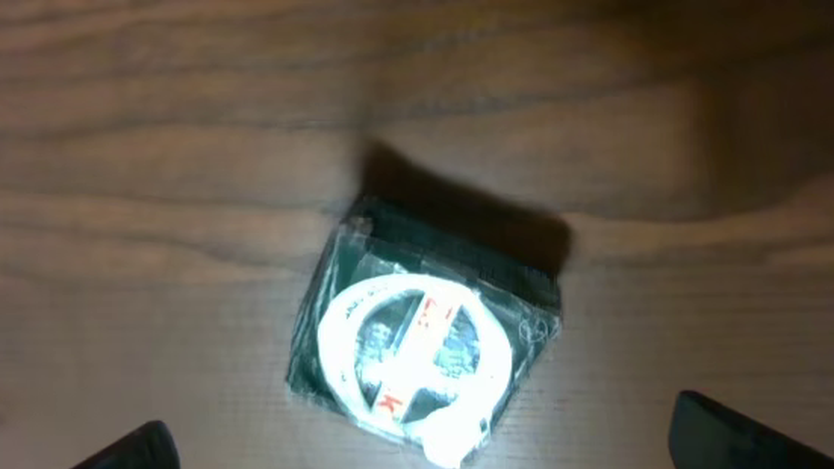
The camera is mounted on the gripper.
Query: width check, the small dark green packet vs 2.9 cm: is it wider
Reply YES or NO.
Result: YES.
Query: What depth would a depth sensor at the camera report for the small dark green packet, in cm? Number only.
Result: 13.3
